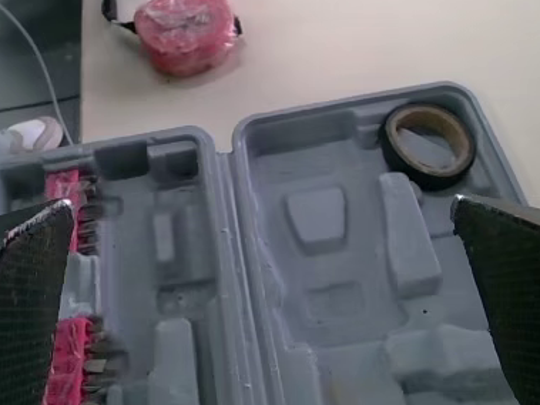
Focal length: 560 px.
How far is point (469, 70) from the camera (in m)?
0.30
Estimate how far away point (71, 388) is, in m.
0.23
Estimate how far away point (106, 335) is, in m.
0.24
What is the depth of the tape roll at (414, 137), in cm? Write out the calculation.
Real size ≈ 4.4 cm
Edges: (386, 120), (468, 169)
Size in the image = √((468 − 386)² + (169 − 120)²) = 96 px
Depth = focal length × real size ÷ size in the image = 560 × 4.4 ÷ 96 = 25.7 cm
